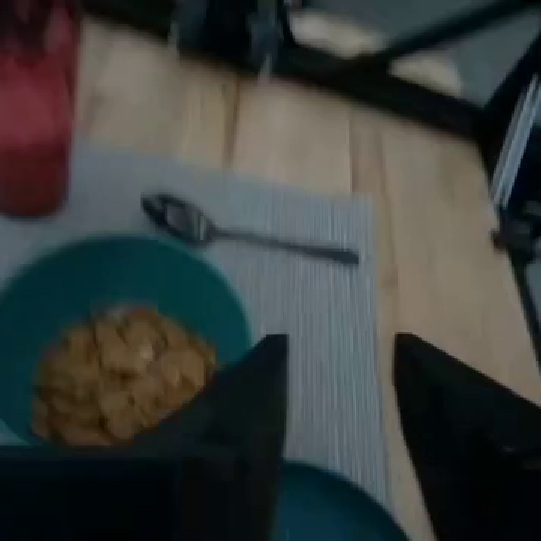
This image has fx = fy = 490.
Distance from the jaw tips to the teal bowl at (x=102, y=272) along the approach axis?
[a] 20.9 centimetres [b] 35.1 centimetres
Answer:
[a]
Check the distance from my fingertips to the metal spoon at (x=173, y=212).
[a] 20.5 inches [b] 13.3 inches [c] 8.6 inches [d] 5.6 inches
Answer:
[b]
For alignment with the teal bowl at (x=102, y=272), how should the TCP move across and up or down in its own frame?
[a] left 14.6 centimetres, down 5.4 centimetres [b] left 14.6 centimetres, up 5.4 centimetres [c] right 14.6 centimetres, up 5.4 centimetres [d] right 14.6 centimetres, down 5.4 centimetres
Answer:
[a]
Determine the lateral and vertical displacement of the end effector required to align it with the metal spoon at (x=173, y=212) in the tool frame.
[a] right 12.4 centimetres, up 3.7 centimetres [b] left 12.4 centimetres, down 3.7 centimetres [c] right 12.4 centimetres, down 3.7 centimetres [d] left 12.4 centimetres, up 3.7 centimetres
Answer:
[b]
